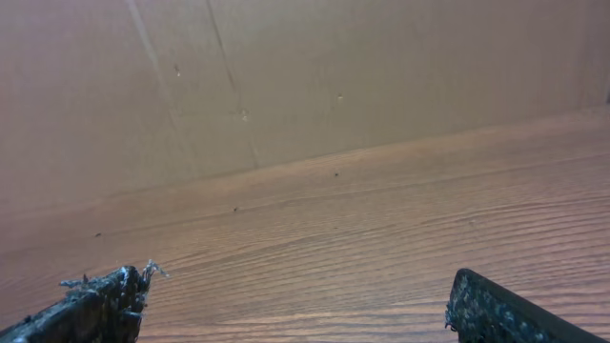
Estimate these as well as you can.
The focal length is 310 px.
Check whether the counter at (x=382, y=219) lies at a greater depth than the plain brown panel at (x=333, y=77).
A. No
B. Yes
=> A. No
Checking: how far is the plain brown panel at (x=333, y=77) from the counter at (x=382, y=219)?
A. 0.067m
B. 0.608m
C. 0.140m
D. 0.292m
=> D. 0.292m
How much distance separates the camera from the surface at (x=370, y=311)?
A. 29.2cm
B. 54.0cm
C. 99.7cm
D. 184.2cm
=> A. 29.2cm
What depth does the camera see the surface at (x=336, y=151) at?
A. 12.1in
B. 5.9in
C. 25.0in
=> C. 25.0in
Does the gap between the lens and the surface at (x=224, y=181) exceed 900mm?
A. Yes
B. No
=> B. No
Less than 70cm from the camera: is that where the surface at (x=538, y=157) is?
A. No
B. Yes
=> B. Yes
